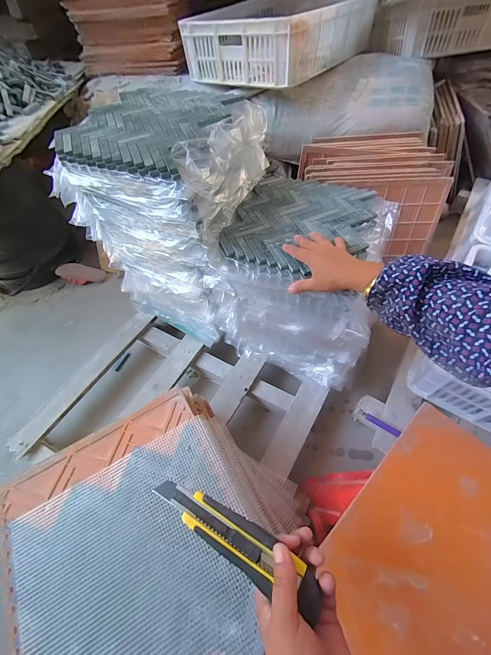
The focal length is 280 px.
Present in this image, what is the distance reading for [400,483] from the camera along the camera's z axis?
377mm

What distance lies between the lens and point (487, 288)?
290 millimetres

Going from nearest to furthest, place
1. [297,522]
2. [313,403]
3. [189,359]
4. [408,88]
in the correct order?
[297,522] → [313,403] → [189,359] → [408,88]

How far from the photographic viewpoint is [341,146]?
0.795m

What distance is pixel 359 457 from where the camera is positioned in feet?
2.202

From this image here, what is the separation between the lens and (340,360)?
563mm

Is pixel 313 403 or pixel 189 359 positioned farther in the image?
pixel 189 359

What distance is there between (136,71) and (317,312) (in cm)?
101.1

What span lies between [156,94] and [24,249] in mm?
631

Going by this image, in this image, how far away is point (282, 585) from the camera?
0.746 feet

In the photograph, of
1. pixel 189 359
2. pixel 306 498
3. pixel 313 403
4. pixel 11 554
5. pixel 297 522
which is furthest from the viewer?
pixel 189 359

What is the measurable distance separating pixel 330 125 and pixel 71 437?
3.586 feet

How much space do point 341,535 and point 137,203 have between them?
552mm

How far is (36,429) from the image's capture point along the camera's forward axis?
63.4 cm

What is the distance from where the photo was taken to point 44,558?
35.2 cm

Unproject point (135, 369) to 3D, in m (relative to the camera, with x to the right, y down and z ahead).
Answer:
(-0.308, 0.118, 0.796)

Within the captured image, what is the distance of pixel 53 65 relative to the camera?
90.9 cm

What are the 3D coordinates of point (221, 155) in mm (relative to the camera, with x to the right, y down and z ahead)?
(-38, -272, 451)

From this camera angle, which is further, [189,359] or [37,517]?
[189,359]

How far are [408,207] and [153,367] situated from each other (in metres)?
0.826

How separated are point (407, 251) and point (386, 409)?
0.480 metres

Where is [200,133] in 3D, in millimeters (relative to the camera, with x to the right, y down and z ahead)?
(-71, -311, 455)

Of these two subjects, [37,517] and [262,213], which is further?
[262,213]
